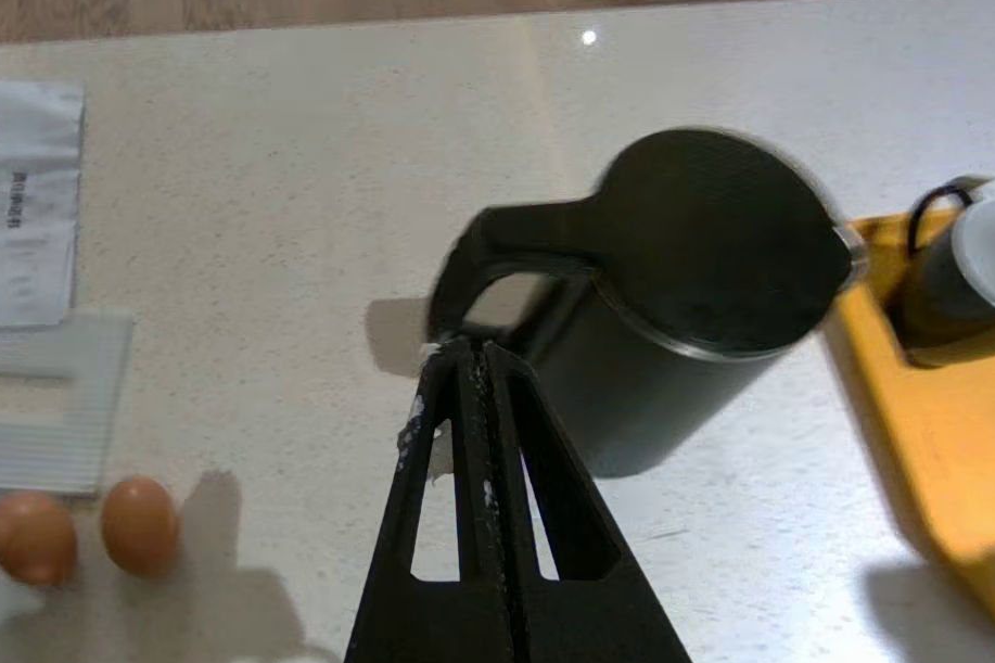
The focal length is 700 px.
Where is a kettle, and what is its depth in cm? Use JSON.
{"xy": [680, 289], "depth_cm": 29.8}
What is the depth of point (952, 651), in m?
0.43
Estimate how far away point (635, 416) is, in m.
0.36
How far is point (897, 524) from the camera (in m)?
0.46
